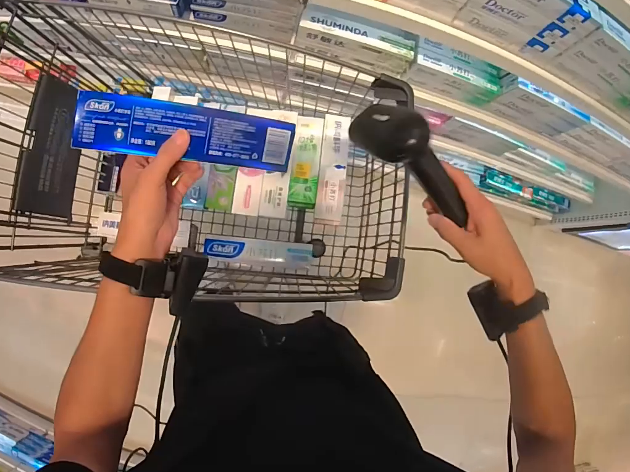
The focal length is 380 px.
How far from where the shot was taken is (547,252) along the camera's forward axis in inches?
64.58

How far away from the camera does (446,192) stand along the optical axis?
378 millimetres

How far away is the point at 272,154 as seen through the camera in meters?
0.398

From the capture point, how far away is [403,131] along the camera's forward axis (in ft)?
1.174

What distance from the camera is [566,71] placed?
53.5cm

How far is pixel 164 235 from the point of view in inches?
13.89

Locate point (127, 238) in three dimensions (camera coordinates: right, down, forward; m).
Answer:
(-0.174, 0.005, 0.324)

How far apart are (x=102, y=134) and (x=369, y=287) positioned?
42.7 centimetres

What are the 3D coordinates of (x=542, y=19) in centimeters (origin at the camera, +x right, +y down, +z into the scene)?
(36.0, -30.6, 42.8)

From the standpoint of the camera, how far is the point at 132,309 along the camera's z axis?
32.4 cm

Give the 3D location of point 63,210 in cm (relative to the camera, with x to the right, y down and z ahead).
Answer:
(-48.1, -4.1, 61.7)

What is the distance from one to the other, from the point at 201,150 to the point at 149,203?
75 millimetres

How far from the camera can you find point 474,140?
973mm

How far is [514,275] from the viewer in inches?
13.92

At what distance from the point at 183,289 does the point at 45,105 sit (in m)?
0.478

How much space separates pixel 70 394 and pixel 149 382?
54.3cm
